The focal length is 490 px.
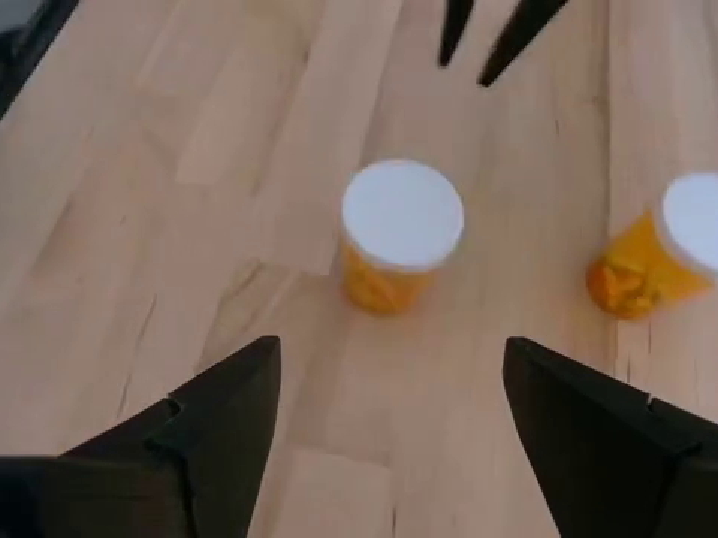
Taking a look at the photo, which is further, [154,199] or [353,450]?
[154,199]

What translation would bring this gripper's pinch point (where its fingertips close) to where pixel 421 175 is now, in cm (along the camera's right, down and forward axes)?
(1.5, -5.6, 7.9)

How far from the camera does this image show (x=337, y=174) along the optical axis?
26.2 centimetres

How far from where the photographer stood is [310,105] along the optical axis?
28.0 centimetres

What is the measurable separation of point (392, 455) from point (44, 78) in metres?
0.281

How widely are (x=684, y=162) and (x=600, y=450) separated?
0.906 feet

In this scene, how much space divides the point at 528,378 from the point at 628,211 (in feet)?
0.700

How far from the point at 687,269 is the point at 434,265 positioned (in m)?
0.100

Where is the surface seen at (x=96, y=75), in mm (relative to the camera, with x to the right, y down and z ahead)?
(-153, -113, 279)

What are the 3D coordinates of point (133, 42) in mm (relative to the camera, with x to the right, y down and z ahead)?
(-137, -137, 291)

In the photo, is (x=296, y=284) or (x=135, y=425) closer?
(x=135, y=425)

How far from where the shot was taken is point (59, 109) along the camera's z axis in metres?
0.266

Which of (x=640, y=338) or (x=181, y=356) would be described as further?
(x=640, y=338)

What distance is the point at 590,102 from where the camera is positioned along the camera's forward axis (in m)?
0.297

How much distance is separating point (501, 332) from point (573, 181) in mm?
103

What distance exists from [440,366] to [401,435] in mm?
36

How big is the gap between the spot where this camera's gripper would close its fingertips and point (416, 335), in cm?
12.1

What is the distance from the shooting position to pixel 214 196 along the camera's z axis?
25.0 cm

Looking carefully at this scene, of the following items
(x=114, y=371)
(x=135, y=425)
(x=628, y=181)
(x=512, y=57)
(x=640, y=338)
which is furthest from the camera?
(x=628, y=181)

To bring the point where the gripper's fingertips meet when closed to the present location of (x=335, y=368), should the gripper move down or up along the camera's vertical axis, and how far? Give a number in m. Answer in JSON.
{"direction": "down", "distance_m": 0.025}

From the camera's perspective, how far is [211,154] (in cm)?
26.1

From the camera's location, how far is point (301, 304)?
0.755ft

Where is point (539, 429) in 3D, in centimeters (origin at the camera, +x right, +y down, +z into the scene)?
(3.4, 3.0, 9.0)

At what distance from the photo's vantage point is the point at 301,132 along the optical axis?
0.272m

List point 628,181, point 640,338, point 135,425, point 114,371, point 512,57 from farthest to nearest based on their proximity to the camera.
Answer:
1. point 628,181
2. point 640,338
3. point 114,371
4. point 512,57
5. point 135,425

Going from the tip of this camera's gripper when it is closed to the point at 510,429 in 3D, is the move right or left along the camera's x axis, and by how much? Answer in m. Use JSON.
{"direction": "right", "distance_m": 0.058}

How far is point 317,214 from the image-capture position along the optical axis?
251mm
